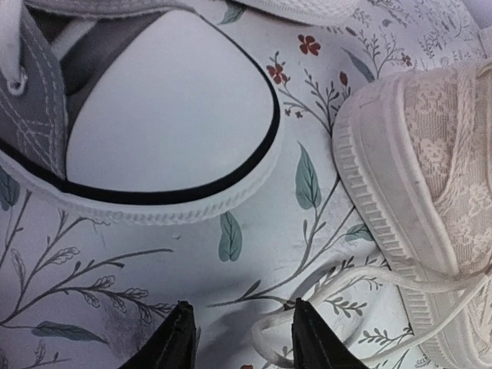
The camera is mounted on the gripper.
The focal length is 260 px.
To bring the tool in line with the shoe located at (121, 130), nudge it left.
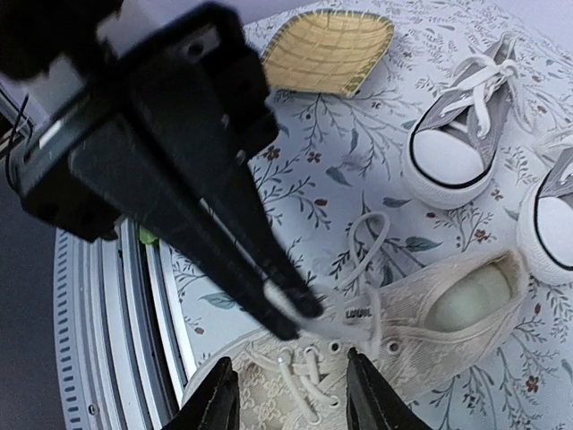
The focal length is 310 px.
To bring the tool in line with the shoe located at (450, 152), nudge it right.
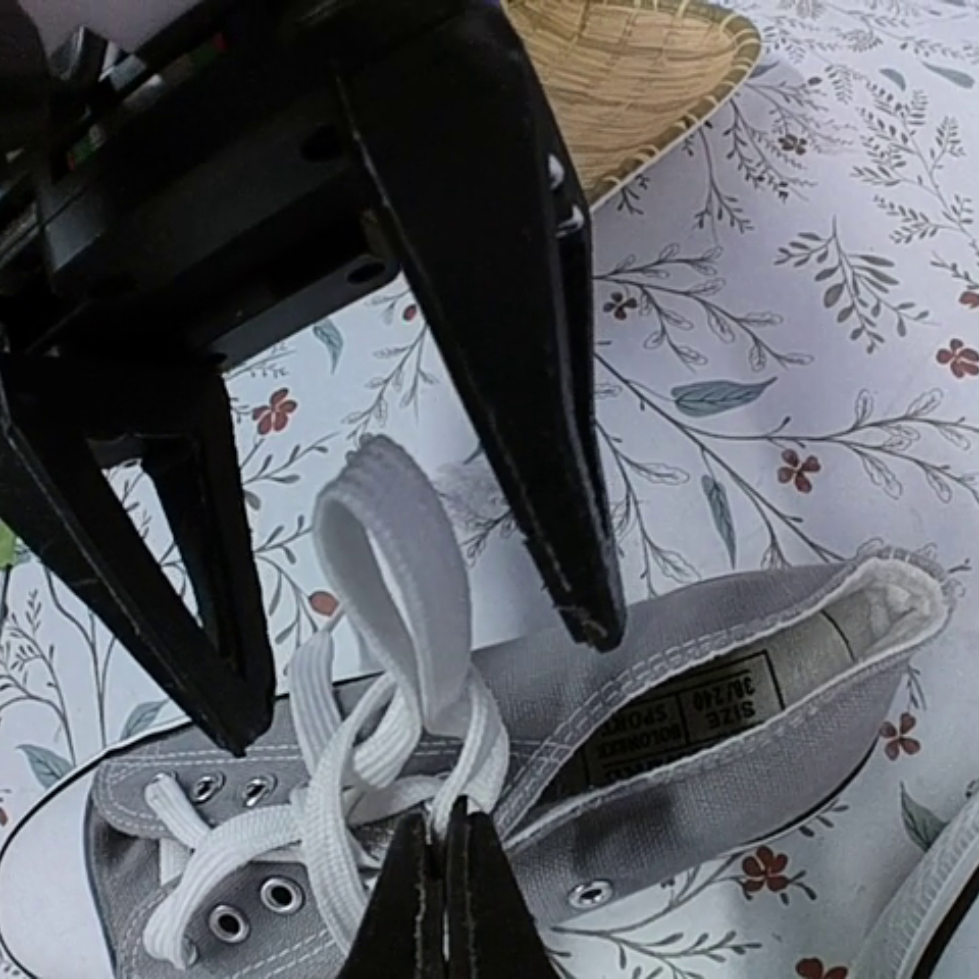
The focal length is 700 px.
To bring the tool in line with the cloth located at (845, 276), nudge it right.
